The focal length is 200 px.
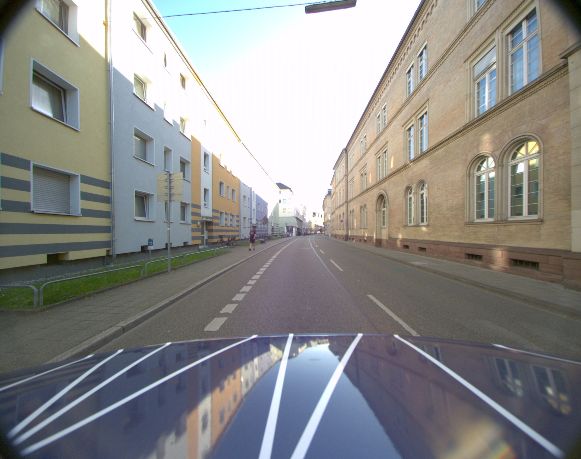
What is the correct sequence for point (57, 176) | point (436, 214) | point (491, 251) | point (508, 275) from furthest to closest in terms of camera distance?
point (436, 214), point (491, 251), point (508, 275), point (57, 176)

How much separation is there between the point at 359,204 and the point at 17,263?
83.7ft

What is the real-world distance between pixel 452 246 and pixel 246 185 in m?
22.9

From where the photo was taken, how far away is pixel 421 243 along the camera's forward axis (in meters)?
12.0

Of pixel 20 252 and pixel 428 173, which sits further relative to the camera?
pixel 428 173

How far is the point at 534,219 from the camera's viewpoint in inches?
256

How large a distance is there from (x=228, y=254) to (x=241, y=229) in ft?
37.2

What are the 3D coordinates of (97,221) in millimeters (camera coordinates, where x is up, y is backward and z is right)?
(352, -7348, -6986)

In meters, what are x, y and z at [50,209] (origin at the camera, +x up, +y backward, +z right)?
(0.66, -6.13, -7.25)

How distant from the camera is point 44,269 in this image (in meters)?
5.83

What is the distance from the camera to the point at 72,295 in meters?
4.54

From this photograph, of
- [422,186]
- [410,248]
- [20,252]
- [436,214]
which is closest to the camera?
[20,252]

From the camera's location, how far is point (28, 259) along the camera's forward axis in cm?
540

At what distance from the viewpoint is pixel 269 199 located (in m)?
41.1

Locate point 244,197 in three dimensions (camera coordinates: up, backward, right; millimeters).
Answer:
(4487, -26359, -6128)

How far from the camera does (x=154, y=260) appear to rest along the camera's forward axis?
33.5 feet

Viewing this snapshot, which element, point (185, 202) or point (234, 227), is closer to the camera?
point (185, 202)

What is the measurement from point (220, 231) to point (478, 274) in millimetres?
17235

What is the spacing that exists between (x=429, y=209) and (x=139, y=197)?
1496 centimetres

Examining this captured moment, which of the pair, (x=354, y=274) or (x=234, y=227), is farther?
(x=234, y=227)

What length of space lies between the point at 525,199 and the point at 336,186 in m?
34.5

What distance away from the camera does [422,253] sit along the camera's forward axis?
39.4 ft

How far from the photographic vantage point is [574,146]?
16.3 feet
